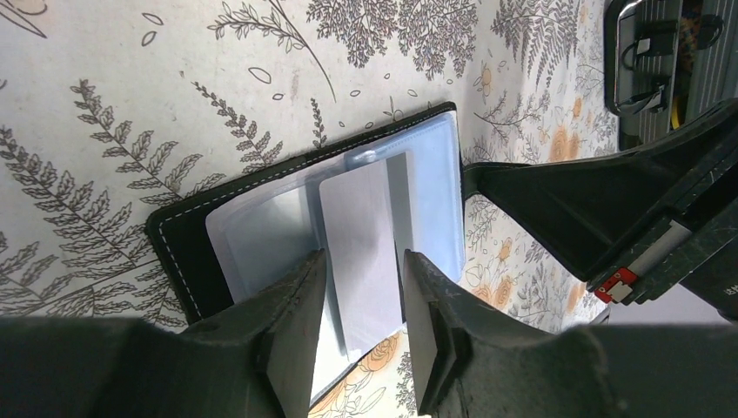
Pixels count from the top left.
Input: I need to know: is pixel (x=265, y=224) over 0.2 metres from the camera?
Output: no
